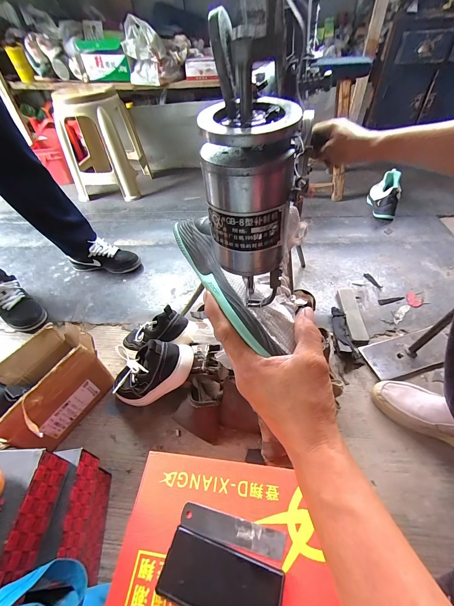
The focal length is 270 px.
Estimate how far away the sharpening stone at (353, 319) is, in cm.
82.4
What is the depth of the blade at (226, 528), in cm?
41.0
